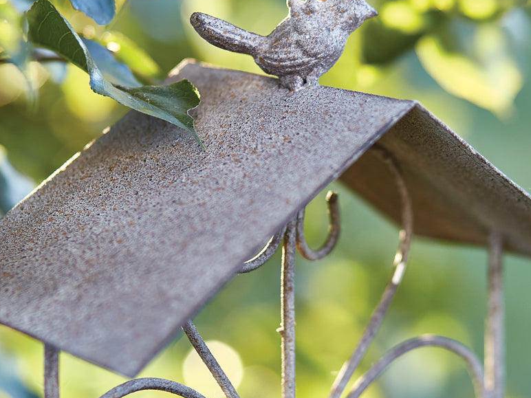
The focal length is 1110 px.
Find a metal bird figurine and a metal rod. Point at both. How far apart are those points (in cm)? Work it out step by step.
Metal bird figurine: pixel (295, 35), depth ≈ 37.5 cm
Metal rod: pixel (370, 330), depth ≈ 42.1 cm
Offset in the image plane ≈ 10.8 cm
Depth offset = 42.1 - 37.5 = 4.6 cm
Straight-line distance = √(offset in the image plane² + depth offset²) = √(10.8² + 4.6²) = 11.7 cm
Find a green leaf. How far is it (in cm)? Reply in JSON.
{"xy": [128, 96], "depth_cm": 35.6}
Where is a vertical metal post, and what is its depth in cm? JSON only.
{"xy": [288, 361], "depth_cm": 38.8}
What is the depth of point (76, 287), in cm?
32.6
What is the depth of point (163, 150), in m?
0.373
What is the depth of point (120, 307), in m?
0.311
